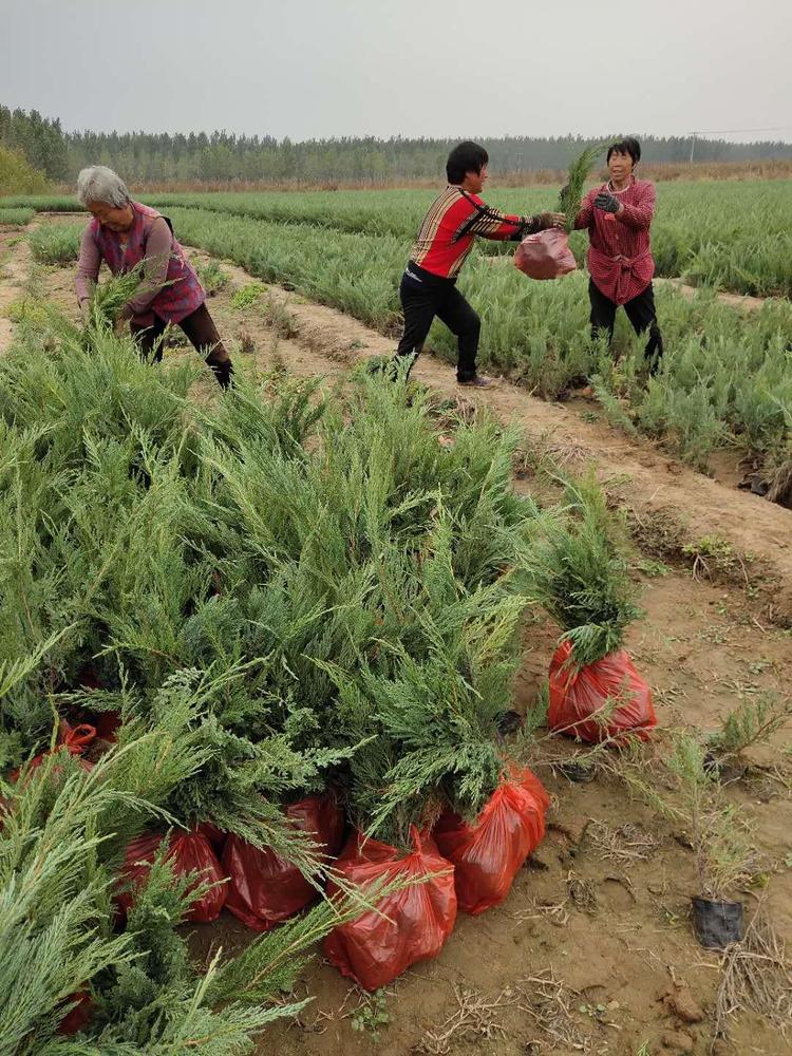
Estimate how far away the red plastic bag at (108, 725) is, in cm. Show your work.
Opposite edges: (109, 711), (109, 743)
Real size ≈ 9.2 cm
Size in the image = 743 − 711 = 32 px
Focal length ≈ 720 px
Distance from the camera = focal length × real size / size in the image = 720 × 9.2 / 32 = 207.0 cm
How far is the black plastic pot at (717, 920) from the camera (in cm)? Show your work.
Opposite edges: (717, 899), (717, 951)
Real size ≈ 13.2 cm
Size in the image = 951 − 899 = 52 px
Distance from the camera = focal length × real size / size in the image = 720 × 13.2 / 52 = 182.8 cm
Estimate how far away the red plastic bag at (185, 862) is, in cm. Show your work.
Opposite edges: (122, 876), (224, 876)
Real size ≈ 25.4 cm
Size in the image = 224 − 122 = 102 px
Distance from the camera = focal length × real size / size in the image = 720 × 25.4 / 102 = 179.3 cm
